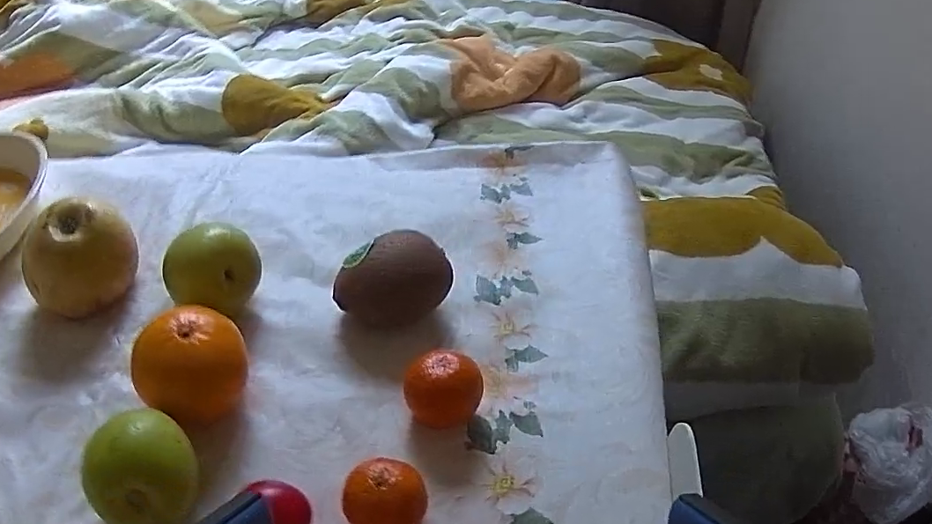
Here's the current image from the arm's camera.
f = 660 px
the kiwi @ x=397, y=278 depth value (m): 0.326
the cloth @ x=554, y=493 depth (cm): 28.2
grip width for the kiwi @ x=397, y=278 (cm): 5.9
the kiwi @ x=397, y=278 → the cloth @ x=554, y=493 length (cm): 13.0
